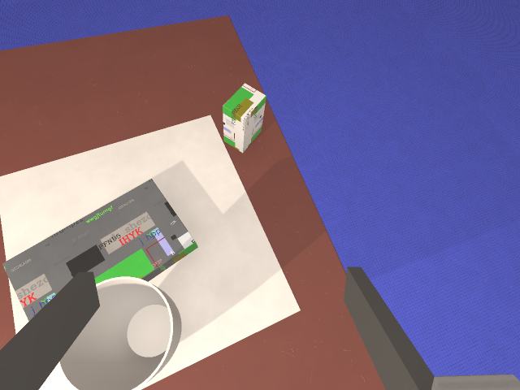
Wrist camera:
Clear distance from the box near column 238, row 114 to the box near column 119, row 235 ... 13.6 cm
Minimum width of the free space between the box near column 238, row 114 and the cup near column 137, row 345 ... 24.6 cm
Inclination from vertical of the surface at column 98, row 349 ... 7°
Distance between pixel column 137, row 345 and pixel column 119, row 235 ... 14.1 cm
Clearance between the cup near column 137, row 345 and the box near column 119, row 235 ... 1.8 cm
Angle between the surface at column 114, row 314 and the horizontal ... 79°
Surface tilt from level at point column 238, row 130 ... 90°
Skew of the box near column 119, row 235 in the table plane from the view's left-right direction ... 38°
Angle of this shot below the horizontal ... 66°
